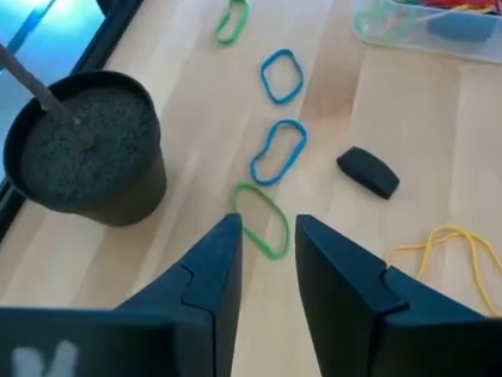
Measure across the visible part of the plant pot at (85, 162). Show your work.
True span ≈ 12.3 cm
Opposite edges: (5, 148), (160, 148)
Span in pixels = 160 − 5 = 155 px
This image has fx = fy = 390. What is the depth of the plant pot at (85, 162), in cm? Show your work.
Distance from the camera = focal length × true span / span in pixels = 390 × 12.3 / 155 = 30.9 cm
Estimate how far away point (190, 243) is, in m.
0.339
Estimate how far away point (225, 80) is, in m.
0.421
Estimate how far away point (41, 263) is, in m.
0.352
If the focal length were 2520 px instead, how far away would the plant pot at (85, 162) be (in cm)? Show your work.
Distance from the camera = focal length × true span / span in pixels = 2520 × 12.3 / 155 = 200.0 cm
